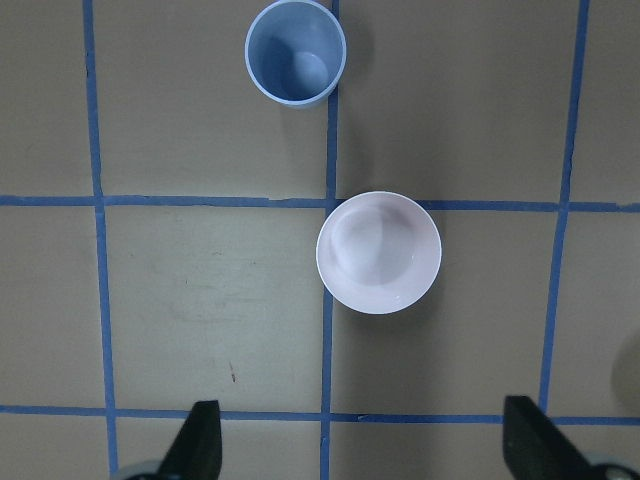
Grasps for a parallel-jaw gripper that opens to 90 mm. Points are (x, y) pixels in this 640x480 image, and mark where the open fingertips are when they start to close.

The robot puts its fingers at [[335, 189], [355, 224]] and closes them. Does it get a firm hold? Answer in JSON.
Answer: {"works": true}

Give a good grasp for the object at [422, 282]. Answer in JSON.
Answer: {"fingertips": [[396, 254], [445, 268]]}

